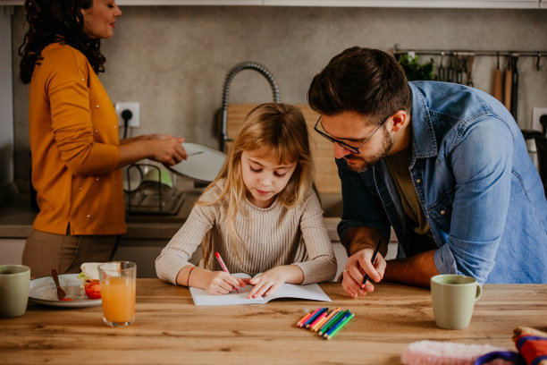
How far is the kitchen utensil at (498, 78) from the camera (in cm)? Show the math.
Opposite edges: (497, 54), (497, 99)
Actual size across the line of sight ≈ 20.5 cm
Size in the image = 99 − 54 = 45 px
Focal length ≈ 570 px
Distance = focal length × actual size ÷ size in the image = 570 × 20.5 ÷ 45 = 259.7 cm
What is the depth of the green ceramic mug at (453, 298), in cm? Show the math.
Opposite edges: (456, 274), (456, 330)
Actual size across the line of sight ≈ 9.8 cm
Size in the image = 330 − 274 = 56 px
Distance = focal length × actual size ÷ size in the image = 570 × 9.8 ÷ 56 = 99.8 cm
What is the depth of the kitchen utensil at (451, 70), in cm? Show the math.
Opposite edges: (451, 55), (451, 82)
Actual size across the line of sight ≈ 12.5 cm
Size in the image = 82 − 55 = 27 px
Distance = focal length × actual size ÷ size in the image = 570 × 12.5 ÷ 27 = 263.9 cm
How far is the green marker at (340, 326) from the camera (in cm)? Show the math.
Opposite edges: (350, 312), (325, 339)
Actual size across the line of sight ≈ 6.6 cm
Size in the image = √((350 − 325)² + (339 − 312)²) = 37 px
Distance = focal length × actual size ÷ size in the image = 570 × 6.6 ÷ 37 = 101.7 cm
